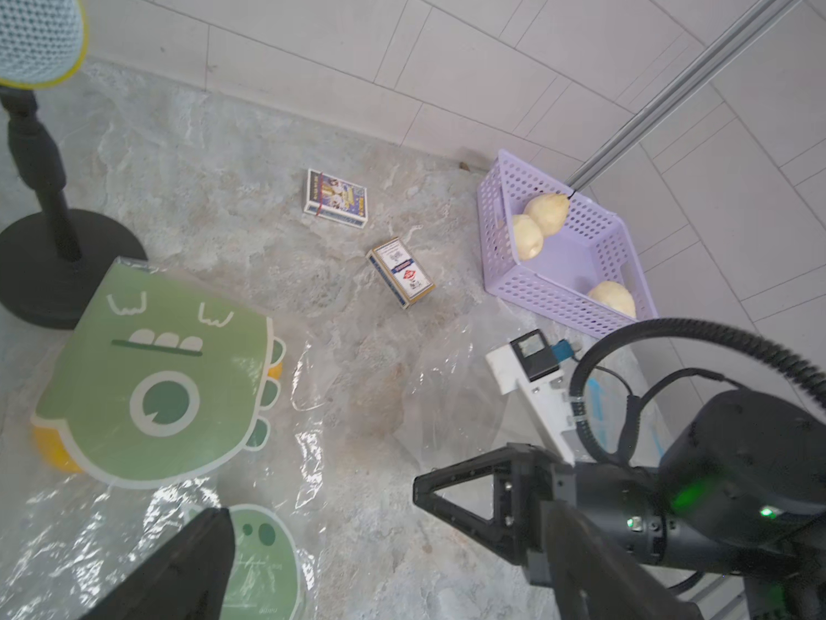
side offset the stand at (52, 255) (mm) = 295 to the left
